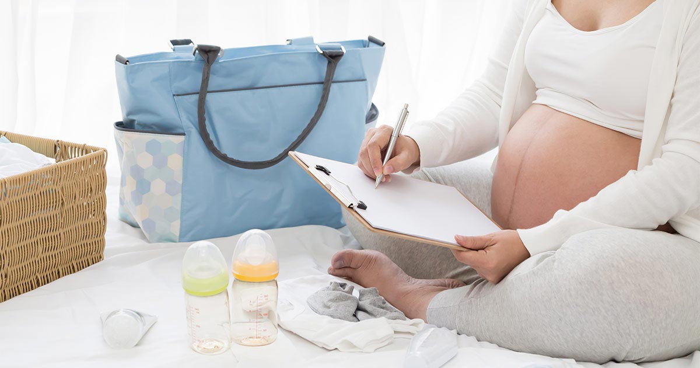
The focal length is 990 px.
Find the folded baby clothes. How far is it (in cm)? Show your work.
Position in the image: (335, 326)
Opposite edges: (279, 301), (410, 336)
Span in pixels = sqrt((410 - 279)**2 + (336 - 301)**2) = 136 px
Actual span ~ 17.1 cm
Depth = focal length * actual span / span in pixels = 990 * 17.1 / 136 = 124.5 cm
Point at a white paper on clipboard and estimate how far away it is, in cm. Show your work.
Position in the image: (403, 202)
Opposite edges: (294, 152), (497, 231)
Span in pixels = sqrt((497 - 294)**2 + (231 - 152)**2) = 218 px
Actual span ~ 29.1 cm
Depth = focal length * actual span / span in pixels = 990 * 29.1 / 218 = 132.2 cm
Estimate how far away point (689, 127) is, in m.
1.208
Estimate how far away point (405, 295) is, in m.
1.355
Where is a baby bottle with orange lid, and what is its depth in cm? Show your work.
Position in the image: (253, 290)
Opposite edges: (253, 346), (256, 229)
Span in pixels = sqrt((256 - 253)**2 + (346 - 229)**2) = 117 px
Actual span ~ 14.1 cm
Depth = focal length * actual span / span in pixels = 990 * 14.1 / 117 = 119.3 cm
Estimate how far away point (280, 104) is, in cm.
155.9
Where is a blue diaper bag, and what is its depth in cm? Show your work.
Position in the image: (238, 133)
Opposite edges: (122, 175), (377, 80)
Span in pixels = sqrt((377 - 122)**2 + (175 - 80)**2) = 272 px
Actual span ~ 42.2 cm
Depth = focal length * actual span / span in pixels = 990 * 42.2 / 272 = 153.6 cm
